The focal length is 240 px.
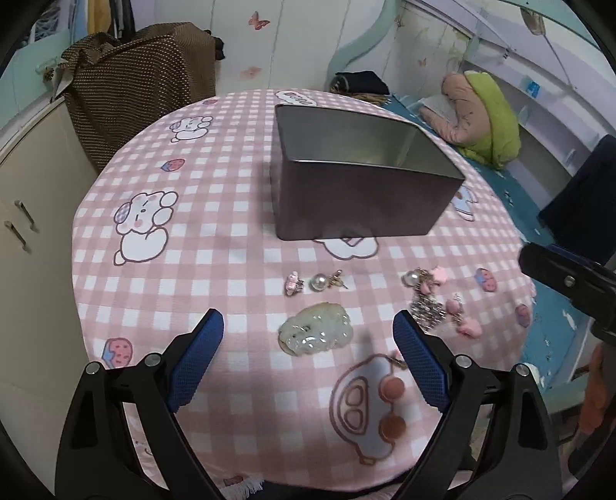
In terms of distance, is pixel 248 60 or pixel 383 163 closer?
pixel 383 163

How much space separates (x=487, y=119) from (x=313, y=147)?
55.26 inches

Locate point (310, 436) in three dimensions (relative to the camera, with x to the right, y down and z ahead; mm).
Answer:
(1, 100, 95)

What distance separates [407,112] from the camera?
1.30 metres

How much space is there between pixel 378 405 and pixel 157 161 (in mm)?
295

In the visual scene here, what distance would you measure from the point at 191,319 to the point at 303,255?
86 millimetres

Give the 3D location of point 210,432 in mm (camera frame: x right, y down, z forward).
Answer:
(-51, 97, 87)

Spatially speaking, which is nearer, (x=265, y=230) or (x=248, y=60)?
(x=265, y=230)

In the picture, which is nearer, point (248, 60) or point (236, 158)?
point (236, 158)

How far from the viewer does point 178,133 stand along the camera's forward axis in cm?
24.9

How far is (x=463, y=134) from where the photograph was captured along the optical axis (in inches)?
40.64

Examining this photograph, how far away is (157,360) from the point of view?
65 millimetres

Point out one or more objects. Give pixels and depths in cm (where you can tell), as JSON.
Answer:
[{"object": "pink checked tablecloth", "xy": [216, 239], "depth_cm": 16.3}, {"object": "pearl earring", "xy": [320, 282], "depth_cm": 15.5}, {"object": "white cabinet", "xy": [31, 215]}, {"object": "pale jade pendant", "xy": [320, 333], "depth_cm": 13.4}, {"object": "grey metal tin", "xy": [358, 200], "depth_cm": 15.1}]

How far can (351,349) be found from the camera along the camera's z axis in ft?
0.43

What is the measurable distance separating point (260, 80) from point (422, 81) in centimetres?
123.8

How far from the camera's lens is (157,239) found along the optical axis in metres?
0.15

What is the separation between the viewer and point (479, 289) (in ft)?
0.56

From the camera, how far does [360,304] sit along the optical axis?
0.15 metres
